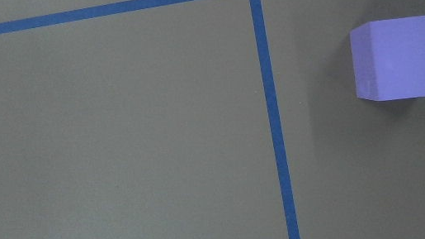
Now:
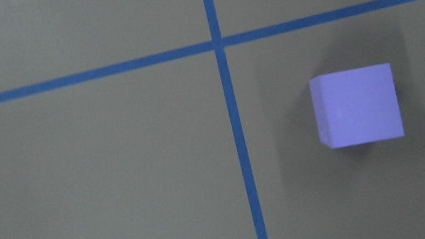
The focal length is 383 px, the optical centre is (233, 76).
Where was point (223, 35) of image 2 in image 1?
out of view
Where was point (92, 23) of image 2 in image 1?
out of view
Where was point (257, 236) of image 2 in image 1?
[281, 190]
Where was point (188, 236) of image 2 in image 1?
[209, 187]
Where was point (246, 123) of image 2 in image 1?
[277, 73]
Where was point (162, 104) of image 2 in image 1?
[188, 47]
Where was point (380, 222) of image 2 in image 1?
[411, 184]
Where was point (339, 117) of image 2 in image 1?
[388, 67]
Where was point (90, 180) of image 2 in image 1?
[107, 123]
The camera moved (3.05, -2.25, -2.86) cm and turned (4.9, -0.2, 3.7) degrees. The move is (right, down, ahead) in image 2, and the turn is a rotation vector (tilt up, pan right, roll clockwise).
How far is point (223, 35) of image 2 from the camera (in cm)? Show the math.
Match in image 1: out of view, so can't triangulate
Estimated depth ≈ 39.2 cm
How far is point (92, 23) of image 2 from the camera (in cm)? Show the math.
Match in image 1: out of view, so can't triangulate
Estimated depth ≈ 39.8 cm
